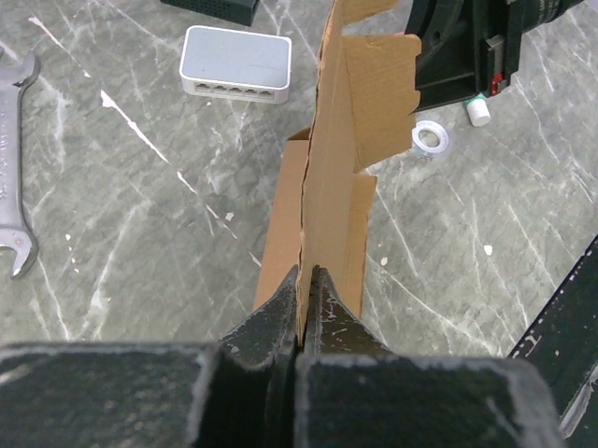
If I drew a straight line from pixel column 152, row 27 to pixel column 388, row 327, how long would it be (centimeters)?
About 38.1 centimeters
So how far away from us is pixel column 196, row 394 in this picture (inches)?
About 1.3 inches
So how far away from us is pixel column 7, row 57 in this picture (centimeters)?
About 39.5 centimeters
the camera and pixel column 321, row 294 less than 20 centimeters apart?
Yes
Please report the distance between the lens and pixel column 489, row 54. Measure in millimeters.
About 254 millimeters
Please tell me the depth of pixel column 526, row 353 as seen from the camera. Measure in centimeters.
About 33.8 centimeters
